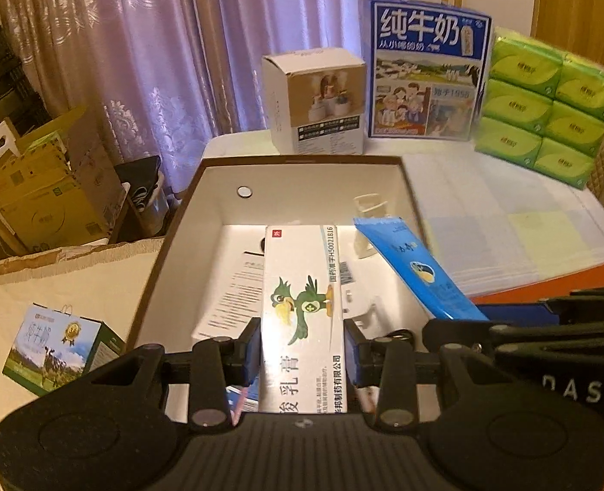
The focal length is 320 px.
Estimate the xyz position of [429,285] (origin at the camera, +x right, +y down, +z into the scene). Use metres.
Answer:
(0.071, 0.022, 0.168)

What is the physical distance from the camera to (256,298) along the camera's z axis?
31.3cm

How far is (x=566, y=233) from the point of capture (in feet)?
1.341

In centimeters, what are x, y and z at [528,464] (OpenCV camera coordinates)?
(4.1, 4.0, 3.7)

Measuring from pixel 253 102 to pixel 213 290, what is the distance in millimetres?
1229

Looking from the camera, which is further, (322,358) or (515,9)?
(515,9)

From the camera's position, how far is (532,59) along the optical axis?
0.372 metres

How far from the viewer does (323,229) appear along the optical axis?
167mm

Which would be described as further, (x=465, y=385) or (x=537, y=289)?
(x=537, y=289)

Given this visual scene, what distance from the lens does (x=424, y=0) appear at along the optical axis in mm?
887

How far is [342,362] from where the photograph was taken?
5.22 inches

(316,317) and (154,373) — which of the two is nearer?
(154,373)

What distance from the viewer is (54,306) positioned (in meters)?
0.713

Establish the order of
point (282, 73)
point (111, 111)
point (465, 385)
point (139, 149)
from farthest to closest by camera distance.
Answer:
point (139, 149) > point (111, 111) > point (282, 73) > point (465, 385)

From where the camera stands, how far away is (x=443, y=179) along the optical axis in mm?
514

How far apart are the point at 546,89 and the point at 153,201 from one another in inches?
58.98

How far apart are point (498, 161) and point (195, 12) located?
4.044 ft

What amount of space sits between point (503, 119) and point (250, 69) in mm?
1124

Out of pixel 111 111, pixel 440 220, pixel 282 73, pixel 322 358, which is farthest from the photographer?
pixel 111 111

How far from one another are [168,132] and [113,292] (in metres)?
1.011

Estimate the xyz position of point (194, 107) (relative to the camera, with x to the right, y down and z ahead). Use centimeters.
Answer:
(-51.6, -66.6, 138.7)

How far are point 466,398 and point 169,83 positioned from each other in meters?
1.584

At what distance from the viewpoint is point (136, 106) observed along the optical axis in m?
1.314
